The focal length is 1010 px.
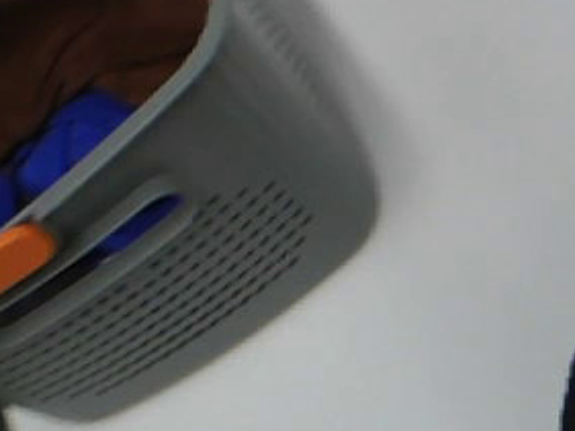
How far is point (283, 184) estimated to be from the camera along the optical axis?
0.460 meters

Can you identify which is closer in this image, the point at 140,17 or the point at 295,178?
the point at 295,178

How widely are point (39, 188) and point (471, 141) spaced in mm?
235

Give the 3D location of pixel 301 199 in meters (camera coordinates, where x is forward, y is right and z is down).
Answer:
(0.475, 0.007, -0.008)

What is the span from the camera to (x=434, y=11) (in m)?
0.587

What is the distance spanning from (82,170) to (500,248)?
0.225 m

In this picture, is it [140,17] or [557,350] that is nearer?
[557,350]

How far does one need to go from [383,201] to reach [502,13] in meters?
0.124

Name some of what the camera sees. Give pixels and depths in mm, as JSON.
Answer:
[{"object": "towel", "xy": [17, 17], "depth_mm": 558}, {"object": "grey basket", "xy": [293, 170], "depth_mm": 458}]

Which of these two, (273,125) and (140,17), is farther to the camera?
(140,17)

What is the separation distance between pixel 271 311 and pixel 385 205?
0.272ft

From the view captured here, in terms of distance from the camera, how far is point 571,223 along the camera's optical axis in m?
0.499

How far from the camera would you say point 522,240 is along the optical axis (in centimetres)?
50.6

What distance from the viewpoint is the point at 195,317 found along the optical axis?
500mm

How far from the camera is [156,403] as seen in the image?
1.826ft

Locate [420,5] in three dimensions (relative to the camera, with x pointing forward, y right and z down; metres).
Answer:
(0.592, 0.076, -0.122)

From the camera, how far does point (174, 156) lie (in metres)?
0.402

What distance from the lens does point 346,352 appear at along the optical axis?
0.520m
